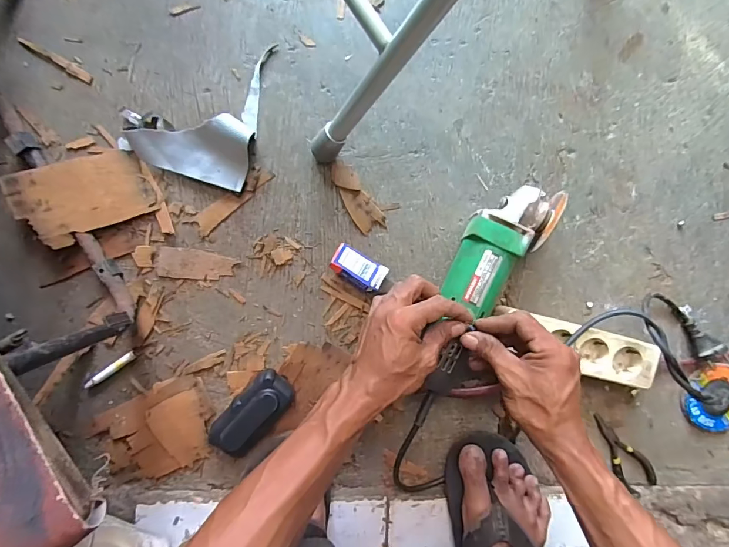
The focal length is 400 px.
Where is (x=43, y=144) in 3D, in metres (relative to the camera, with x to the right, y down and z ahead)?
(-0.357, -0.144, 0.439)

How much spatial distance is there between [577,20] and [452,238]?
0.312 m

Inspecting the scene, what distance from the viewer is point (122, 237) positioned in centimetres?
45.8

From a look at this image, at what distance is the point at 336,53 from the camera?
1.545ft

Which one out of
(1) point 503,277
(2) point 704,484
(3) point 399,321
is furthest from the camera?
(2) point 704,484

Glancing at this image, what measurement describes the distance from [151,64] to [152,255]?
0.721 ft

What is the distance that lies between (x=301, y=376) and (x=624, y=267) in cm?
43.3

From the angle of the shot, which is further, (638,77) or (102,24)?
(638,77)

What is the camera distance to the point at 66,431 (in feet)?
1.538

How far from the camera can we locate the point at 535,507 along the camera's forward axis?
0.487 metres

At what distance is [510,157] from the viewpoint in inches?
19.58

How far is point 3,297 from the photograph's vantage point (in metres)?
0.452

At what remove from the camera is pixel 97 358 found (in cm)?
46.4

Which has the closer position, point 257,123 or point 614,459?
point 257,123

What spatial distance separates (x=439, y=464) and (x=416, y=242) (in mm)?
284

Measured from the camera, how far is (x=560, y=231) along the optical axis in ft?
1.665

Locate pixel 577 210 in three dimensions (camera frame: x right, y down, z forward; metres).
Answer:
(0.270, -0.080, 0.512)

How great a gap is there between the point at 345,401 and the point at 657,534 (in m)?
0.262

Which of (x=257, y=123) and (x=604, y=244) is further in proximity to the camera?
(x=604, y=244)

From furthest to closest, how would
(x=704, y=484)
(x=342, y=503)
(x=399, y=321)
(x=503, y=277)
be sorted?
(x=704, y=484) → (x=342, y=503) → (x=503, y=277) → (x=399, y=321)

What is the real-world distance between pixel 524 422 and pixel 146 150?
479 millimetres

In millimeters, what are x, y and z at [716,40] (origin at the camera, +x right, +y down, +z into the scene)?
(448, -296, 513)

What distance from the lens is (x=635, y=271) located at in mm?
522
